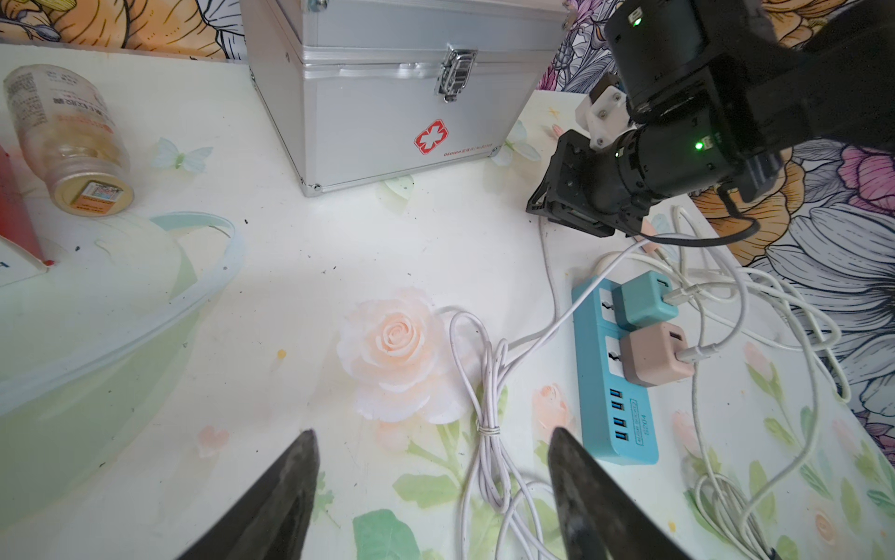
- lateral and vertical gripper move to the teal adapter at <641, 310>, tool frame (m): 0.19 right, 0.07 down
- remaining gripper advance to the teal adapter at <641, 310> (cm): 18
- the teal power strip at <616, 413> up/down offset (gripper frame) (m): 0.13 down
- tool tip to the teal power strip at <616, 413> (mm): 237
